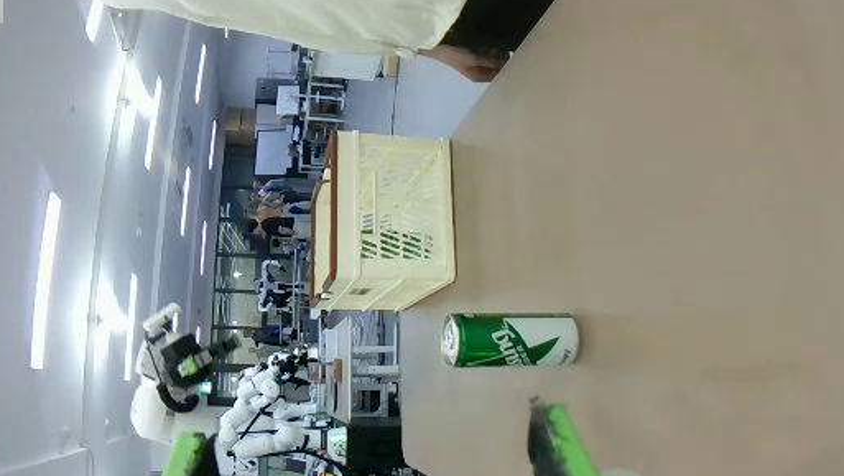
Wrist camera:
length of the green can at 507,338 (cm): 14.3
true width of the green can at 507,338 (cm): 5.0
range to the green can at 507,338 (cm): 55.6
